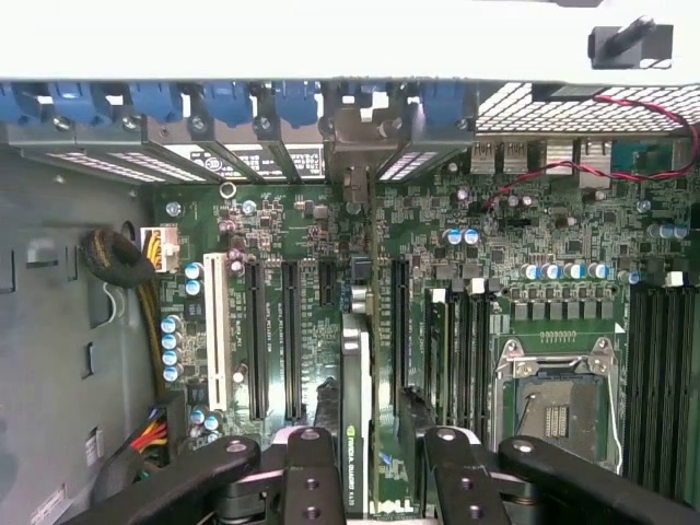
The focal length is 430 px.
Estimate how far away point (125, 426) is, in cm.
21.4
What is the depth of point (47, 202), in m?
0.159
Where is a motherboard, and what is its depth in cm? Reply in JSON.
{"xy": [492, 301], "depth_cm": 24.1}
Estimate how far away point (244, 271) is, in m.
0.239
